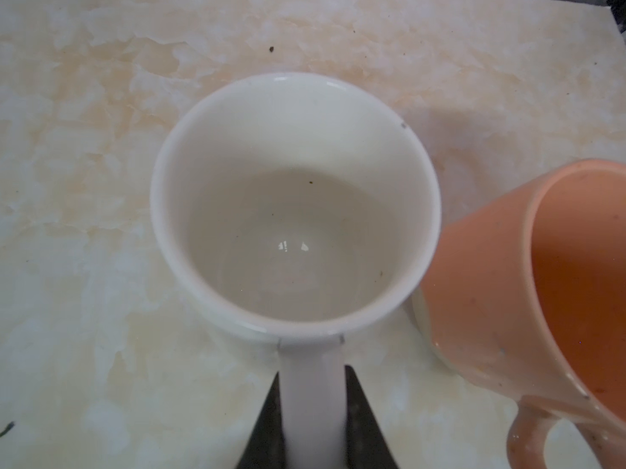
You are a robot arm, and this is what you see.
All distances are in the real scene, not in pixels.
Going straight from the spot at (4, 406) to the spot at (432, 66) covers 33.3 centimeters.
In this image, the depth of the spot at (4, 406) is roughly 14.1 centimeters.
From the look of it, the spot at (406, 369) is 17.2 centimeters from the camera.
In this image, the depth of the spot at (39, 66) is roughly 18.0 centimeters.
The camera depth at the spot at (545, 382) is 9.5 centimeters.
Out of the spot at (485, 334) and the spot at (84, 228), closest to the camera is the spot at (485, 334).
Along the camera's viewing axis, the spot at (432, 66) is 22.9 centimeters out.
